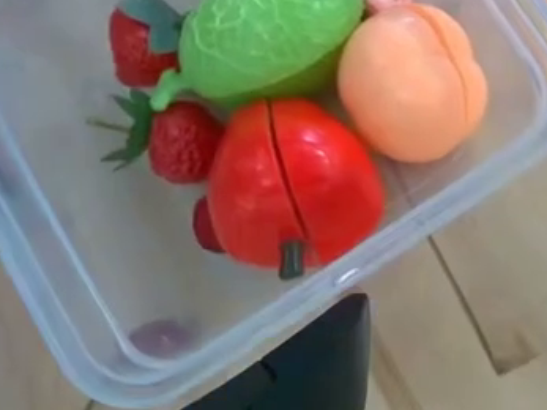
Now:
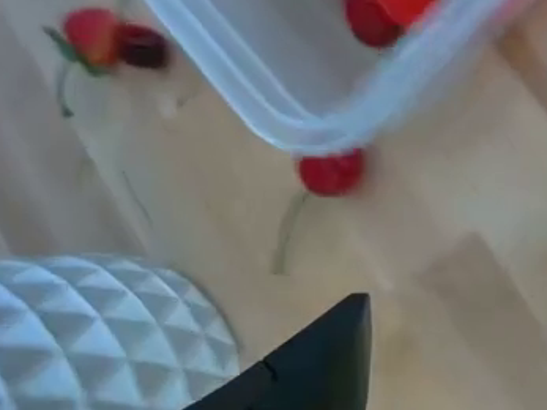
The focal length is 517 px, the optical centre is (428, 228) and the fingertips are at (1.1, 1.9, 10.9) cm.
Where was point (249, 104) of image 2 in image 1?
[67, 342]
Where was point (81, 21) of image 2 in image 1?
out of view
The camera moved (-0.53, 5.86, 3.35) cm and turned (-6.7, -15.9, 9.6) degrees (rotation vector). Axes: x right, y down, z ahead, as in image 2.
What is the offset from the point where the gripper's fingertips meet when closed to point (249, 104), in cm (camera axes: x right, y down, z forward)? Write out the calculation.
Same point in image 1: (67, 342)
Lens distortion: small
Corrected for the turn = (67, 342) rotated by (6.7, 15.9, -9.6) degrees = (269, 308)
Parallax in y = 308 − 104 = 204 px
Pixels from centre = 308 − 228 = 80 px
Depth = (focal length × move down − pixels from centre × move ahead) ÷ parallax = (517 × 5.86 − 80 × 3.35) ÷ 204 = (3029.62 − 268) ÷ 204 = 2761.62 ÷ 204 = 13.5 cm
Right of the camera = (x − centre x) × depth ÷ focal length = (249 − 428) × 13.5 ÷ 517 = -4.7 cm
Down from the camera = (y − centre y) × depth ÷ focal length = (104 − 228) × 13.5 ÷ 517 = -3.2 cm
Offset = (right, down, depth) − fingertips = (-4.7, -3.2, 13.5) − (1.1, 1.9, 10.9) = (-5.8, -5.1, 2.6) cm
Is that point where the fingertips would close? no
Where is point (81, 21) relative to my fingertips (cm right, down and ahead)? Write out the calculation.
Same point in image 1: out of view, so can't triangulate
Estimated depth ≈ 22.4 cm
Right of the camera ≈ -15.3 cm
Down from the camera ≈ -9.1 cm
Offset = (right, down, depth) − fingertips = (-15.3, -9.1, 22.4) − (1.1, 1.9, 10.9) = (-16.4, -11.0, 11.5) cm
Is that point where the fingertips would close? no
